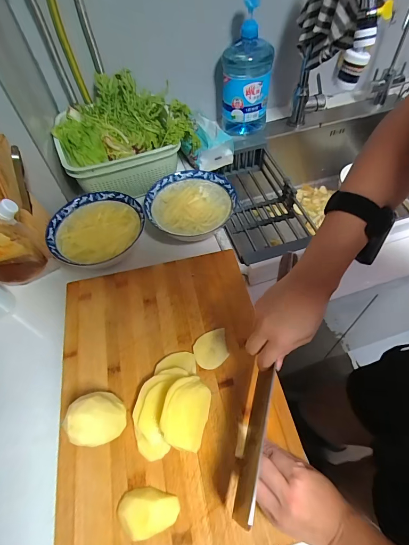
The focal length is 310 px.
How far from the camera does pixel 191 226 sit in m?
0.590

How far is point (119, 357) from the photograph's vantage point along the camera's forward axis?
1.526 ft

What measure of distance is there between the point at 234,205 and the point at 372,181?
11.91 inches

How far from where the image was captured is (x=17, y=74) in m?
0.604

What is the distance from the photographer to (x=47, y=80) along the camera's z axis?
0.630 meters

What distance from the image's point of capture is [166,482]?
374mm

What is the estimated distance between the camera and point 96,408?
35.7 centimetres

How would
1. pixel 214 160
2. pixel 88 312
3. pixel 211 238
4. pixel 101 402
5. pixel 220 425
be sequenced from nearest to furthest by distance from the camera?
pixel 101 402 < pixel 220 425 < pixel 88 312 < pixel 211 238 < pixel 214 160

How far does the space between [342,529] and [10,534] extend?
15.34 inches

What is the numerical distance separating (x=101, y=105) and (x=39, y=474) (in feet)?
2.127

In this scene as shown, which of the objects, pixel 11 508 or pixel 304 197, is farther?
pixel 304 197

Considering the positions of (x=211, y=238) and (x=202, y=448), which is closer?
(x=202, y=448)

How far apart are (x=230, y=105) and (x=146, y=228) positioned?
0.377 metres

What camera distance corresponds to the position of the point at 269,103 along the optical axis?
2.756 feet

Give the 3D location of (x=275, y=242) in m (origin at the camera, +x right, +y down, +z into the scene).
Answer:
(0.192, -0.081, 0.828)

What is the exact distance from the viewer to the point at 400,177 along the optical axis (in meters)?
0.304

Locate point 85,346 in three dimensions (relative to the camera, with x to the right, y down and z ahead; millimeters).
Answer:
(-184, 114, 477)

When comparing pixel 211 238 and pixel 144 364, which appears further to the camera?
pixel 211 238

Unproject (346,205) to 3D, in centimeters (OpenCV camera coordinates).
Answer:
(15.9, -7.5, 33.7)

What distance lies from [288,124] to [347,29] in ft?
0.952

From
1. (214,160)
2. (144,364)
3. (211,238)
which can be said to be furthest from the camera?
(214,160)

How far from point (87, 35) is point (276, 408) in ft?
2.442

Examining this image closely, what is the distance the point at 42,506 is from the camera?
1.347ft
